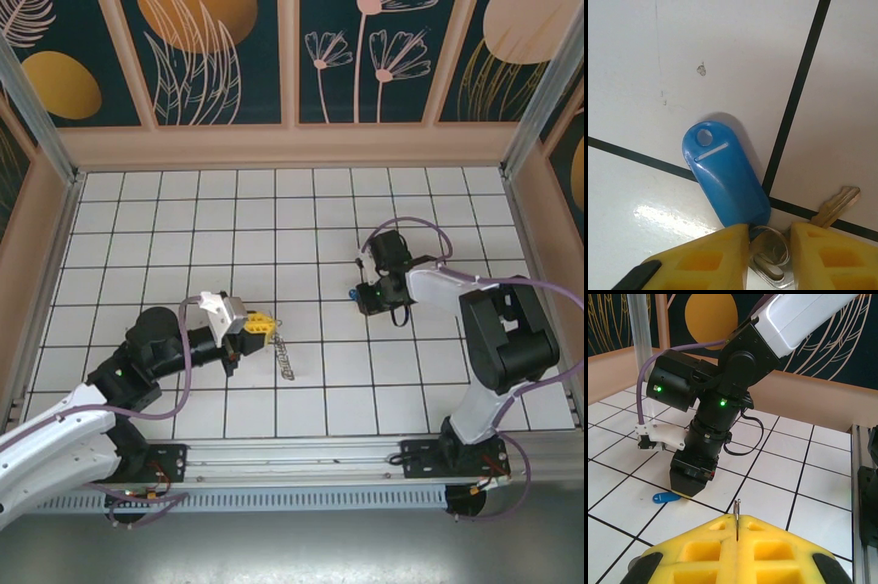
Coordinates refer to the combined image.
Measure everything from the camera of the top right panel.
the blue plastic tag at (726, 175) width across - 0.02 m.
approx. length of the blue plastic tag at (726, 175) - 0.04 m.
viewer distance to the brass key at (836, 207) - 0.09 m.
